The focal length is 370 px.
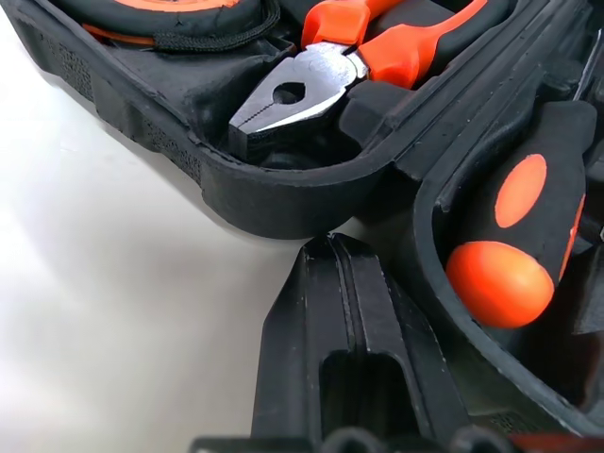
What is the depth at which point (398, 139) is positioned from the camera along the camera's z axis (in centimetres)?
8.1

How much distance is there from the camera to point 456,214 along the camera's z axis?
0.082 m

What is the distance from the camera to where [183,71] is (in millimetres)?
91

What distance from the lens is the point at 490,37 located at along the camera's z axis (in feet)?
0.349

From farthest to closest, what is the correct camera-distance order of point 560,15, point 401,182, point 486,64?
1. point 560,15
2. point 486,64
3. point 401,182

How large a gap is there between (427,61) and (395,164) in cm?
5.0

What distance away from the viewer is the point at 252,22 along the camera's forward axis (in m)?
0.109

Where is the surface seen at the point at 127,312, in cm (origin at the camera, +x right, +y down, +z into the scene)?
(-4.0, 1.9, 8.6)

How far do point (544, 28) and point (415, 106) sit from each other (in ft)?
0.232

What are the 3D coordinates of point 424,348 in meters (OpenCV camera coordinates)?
(0.020, 0.019, 0.060)

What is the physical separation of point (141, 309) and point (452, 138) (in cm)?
8.2

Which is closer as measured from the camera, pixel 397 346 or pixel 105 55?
pixel 397 346

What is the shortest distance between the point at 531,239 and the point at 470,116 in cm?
3.3

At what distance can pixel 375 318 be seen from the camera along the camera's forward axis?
0.202 ft

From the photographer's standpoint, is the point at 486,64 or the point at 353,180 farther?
the point at 486,64

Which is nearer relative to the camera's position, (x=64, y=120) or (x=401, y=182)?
(x=401, y=182)

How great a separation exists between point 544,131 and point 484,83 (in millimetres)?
20

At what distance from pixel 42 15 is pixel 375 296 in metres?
0.099

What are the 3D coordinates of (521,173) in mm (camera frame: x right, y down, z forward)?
(52, -13, 85)

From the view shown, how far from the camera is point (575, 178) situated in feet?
0.276

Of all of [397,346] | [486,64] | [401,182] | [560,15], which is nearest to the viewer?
[397,346]

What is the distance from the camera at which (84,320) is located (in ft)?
0.274

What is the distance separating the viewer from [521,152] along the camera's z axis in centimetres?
9.1
